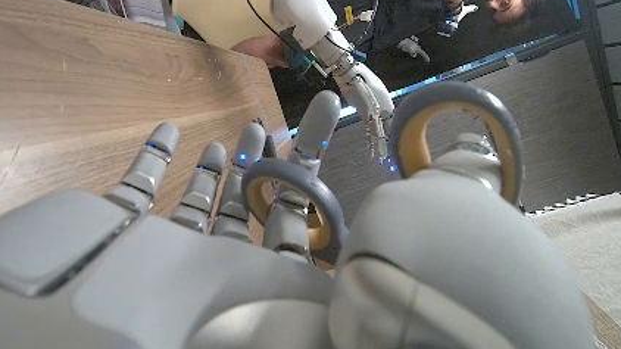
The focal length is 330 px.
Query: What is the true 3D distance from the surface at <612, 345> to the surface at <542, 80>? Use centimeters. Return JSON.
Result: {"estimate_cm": 166.9}
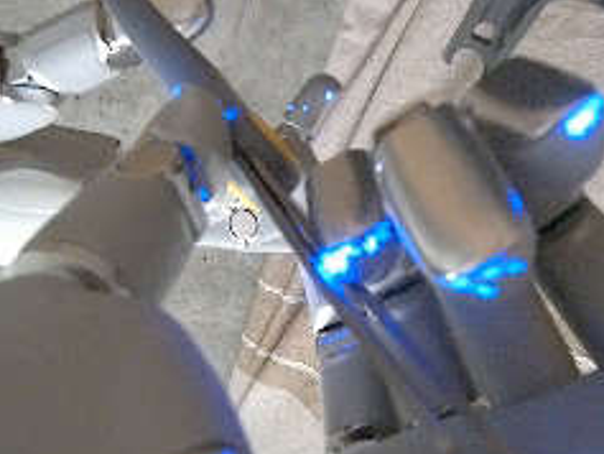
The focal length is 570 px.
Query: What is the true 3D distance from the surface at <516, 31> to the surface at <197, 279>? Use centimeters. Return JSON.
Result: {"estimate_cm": 78.4}
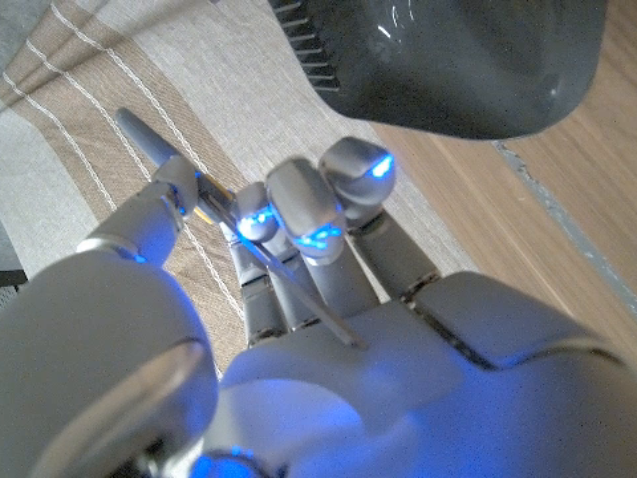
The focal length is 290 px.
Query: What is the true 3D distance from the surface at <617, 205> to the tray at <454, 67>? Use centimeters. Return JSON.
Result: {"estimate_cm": 13.2}
